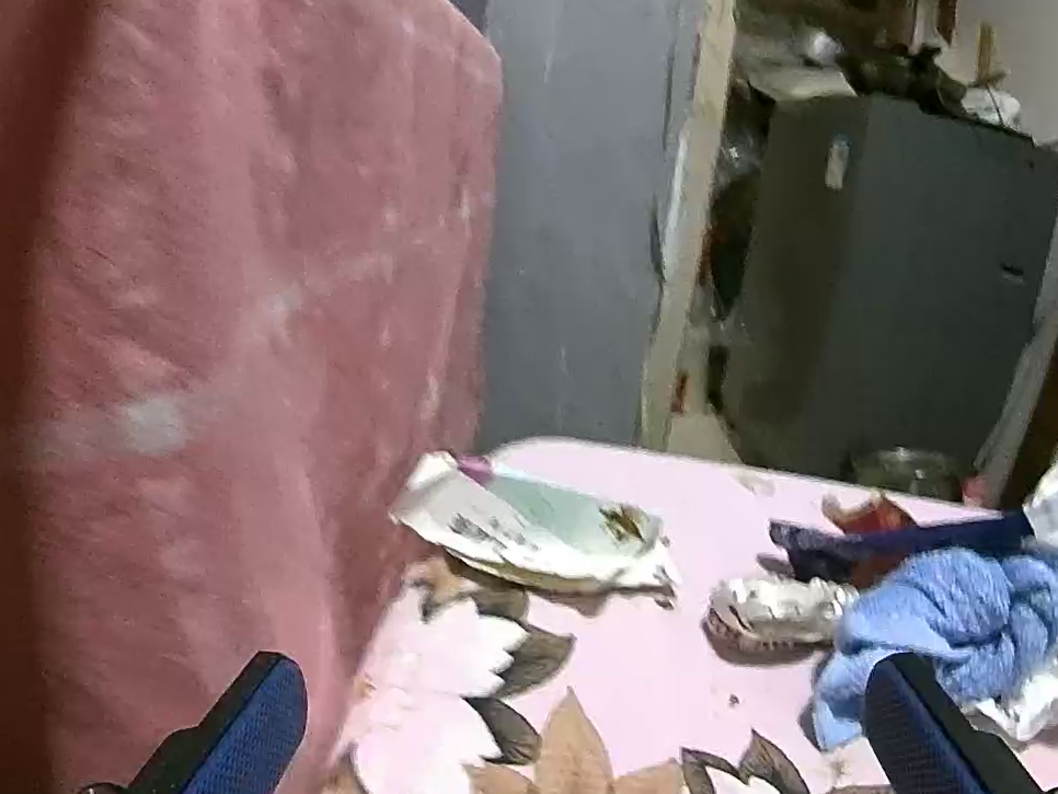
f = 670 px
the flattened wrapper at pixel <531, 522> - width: 4 cm.
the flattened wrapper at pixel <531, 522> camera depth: 28 cm.
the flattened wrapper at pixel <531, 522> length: 12 cm.
